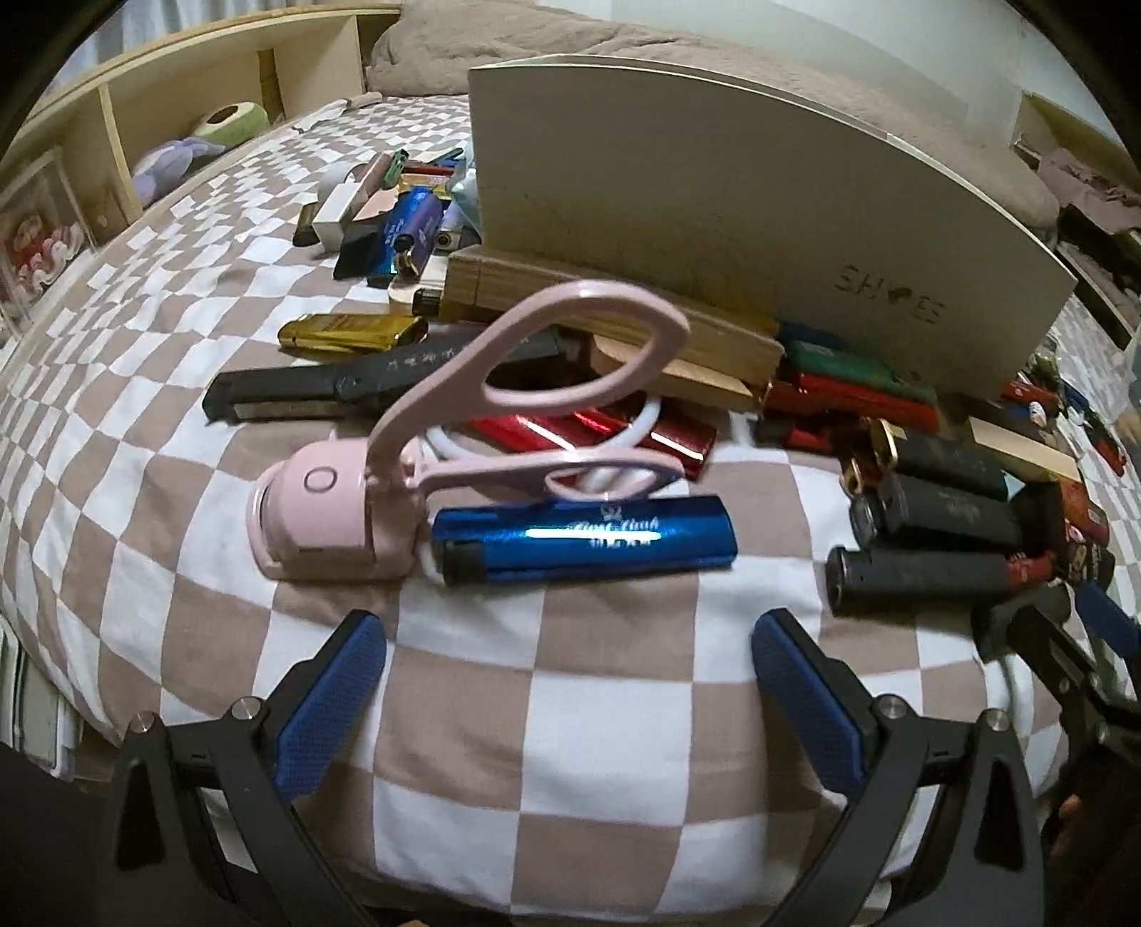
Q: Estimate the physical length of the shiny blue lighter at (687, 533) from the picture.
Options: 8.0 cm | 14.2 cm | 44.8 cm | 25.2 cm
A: 8.0 cm
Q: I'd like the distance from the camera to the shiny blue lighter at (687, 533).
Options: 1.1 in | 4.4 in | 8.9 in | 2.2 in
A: 4.4 in
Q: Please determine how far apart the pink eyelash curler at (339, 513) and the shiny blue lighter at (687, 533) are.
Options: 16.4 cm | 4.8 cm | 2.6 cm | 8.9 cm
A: 8.9 cm
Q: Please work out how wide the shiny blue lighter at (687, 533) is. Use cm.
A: 2.0 cm.
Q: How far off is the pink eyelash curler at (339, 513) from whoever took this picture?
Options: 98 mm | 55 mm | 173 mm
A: 98 mm
